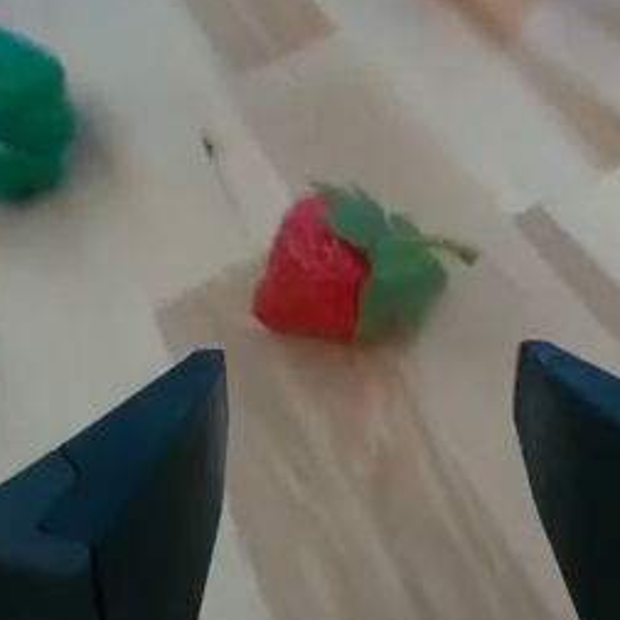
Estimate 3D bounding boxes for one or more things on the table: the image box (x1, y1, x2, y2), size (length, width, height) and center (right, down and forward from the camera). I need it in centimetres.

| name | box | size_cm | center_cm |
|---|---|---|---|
| red strawberry | [253, 185, 475, 342] | [4.5, 2.7, 3.0] | [1.1, -0.8, 18.4] |

